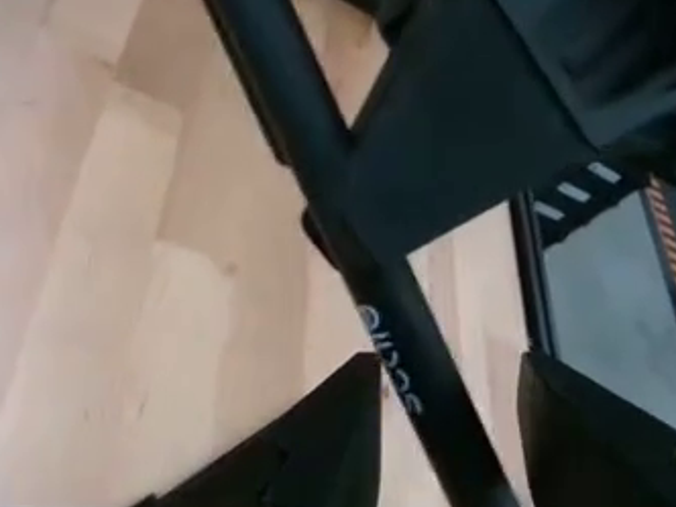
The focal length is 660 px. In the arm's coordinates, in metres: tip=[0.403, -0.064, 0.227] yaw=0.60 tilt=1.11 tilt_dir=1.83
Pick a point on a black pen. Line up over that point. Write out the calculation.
Black pen: pixel (414, 396)
Where the gripper would land: (439, 374)
Error right in the picture ≈ -0.004 m
Error up in the picture ≈ -0.004 m
Picture right, in the arm's axes = (cos(yaw), sin(yaw)) = (cos(0.60), sin(0.60)) = (0.825, 0.565)
Picture up, in the arm's axes = (-sin(yaw), cos(yaw)) = (-0.565, 0.825)
Move = error right × picture right + error up × picture up = -0.004 × (0.825, 0.565) + (-0.004) × (-0.565, 0.825) = (-0.001, -0.006) m
Goal = tip + move = (0.403, -0.064) + (-0.001, -0.006) = (0.402, -0.070) m
Length of the move = √((-0.001)² + (-0.006)²) = 0.006 m
Lined up to begin with (within 0.02 m)? 0.006 < 0.02, so yes
